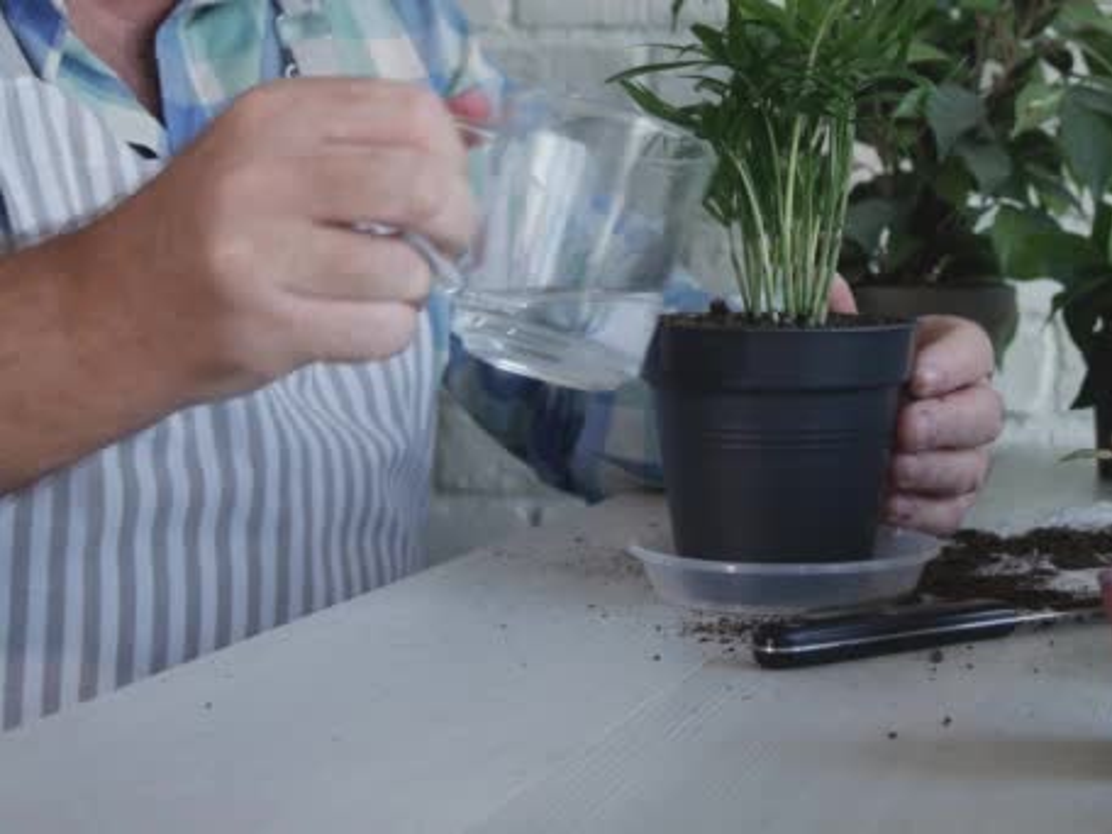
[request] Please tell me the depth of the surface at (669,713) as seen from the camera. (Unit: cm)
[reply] 110.8 centimetres.
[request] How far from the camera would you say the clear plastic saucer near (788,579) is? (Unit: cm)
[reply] 127.6 centimetres.
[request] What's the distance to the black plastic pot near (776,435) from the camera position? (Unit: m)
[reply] 1.269 metres.
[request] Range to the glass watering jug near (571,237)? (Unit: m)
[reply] 1.208 metres.
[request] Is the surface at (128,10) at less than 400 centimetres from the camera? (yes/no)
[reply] Yes.
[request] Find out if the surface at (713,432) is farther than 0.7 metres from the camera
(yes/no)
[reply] Yes.
